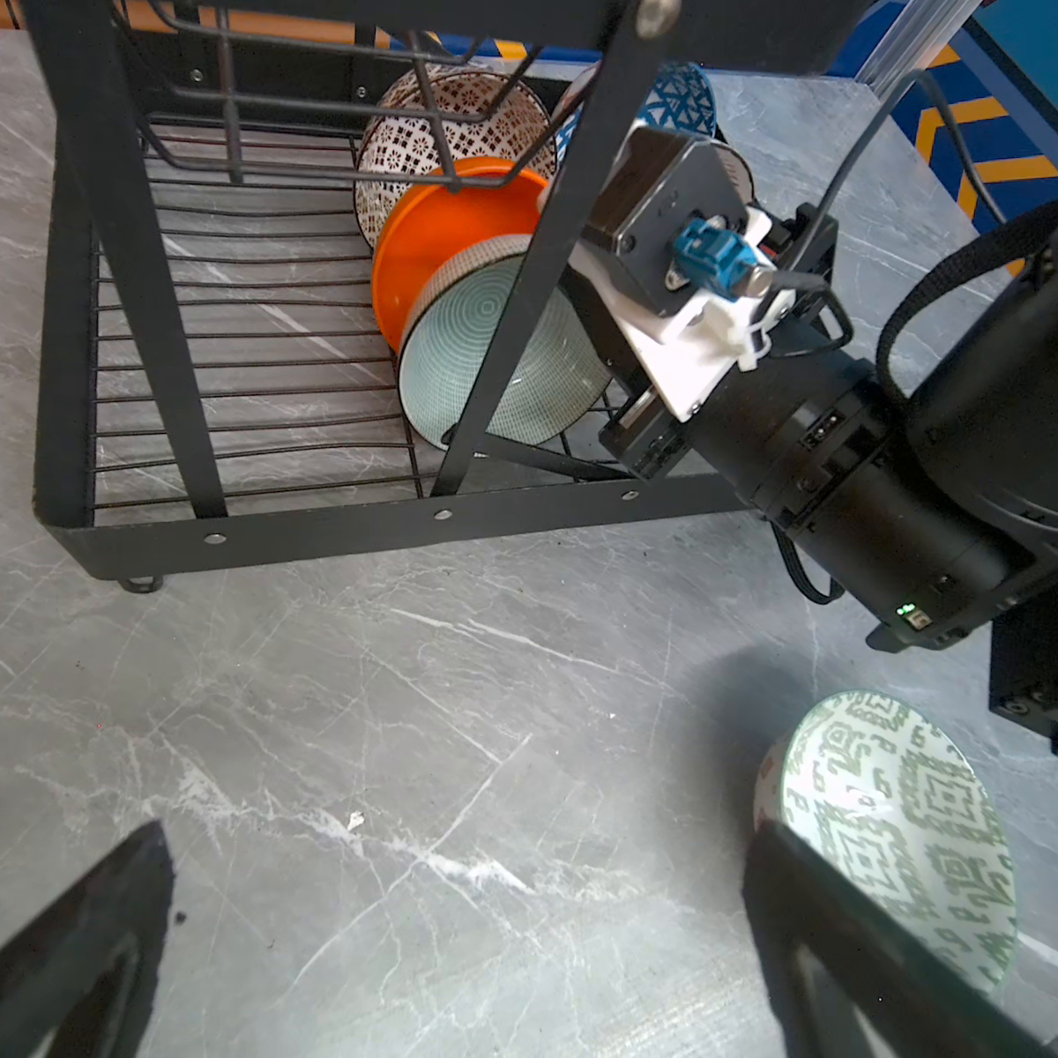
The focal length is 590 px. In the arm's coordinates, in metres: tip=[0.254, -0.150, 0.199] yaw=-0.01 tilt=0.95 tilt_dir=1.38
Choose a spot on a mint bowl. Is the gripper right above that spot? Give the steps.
Mint bowl: pixel (443, 349)
Spot straight below the gripper: (353, 845)
Offset right in the picture ≈ 0.019 m
Offset up in the picture ≈ 0.184 m
Picture right, in the arm's axes = (cos(yaw), sin(yaw)) = (cos(-0.01), sin(-0.01)) = (1.000, -0.010)
Picture up, in the arm's axes = (-sin(yaw), cos(yaw)) = (0.010, 1.000)
Move = offset right * picture right + offset up * picture up = 0.019 * (1.000, -0.010) + 0.184 * (0.010, 1.000) = (0.021, 0.184) m
New position = tip + move = (0.254, -0.150) + (0.021, 0.184) = (0.275, 0.034) m
Distance to move = sqrt(0.021^2 + 0.184^2) = 0.185 m
Lined up (within 0.02 m)? 0.185 >= 0.02, so no
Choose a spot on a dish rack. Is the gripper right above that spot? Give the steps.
Dish rack: pixel (370, 530)
Spot straight below the gripper: (353, 845)
Offset right in the picture ≈ -0.004 m
Offset up in the picture ≈ 0.118 m
Picture right, in the arm's axes = (cos(yaw), sin(yaw)) = (cos(-0.01), sin(-0.01)) = (1.000, -0.010)
Picture up, in the arm's axes = (-sin(yaw), cos(yaw)) = (0.010, 1.000)
Move = offset right * picture right + offset up * picture up = -0.004 * (1.000, -0.010) + 0.118 * (0.010, 1.000) = (-0.003, 0.118) m
New position = tip + move = (0.254, -0.150) + (-0.003, 0.118) = (0.251, -0.032) m
Distance to move = sqrt((-0.003)^2 + 0.118^2) = 0.118 m
Lined up (within 0.02 m)? 0.118 >= 0.02, so no
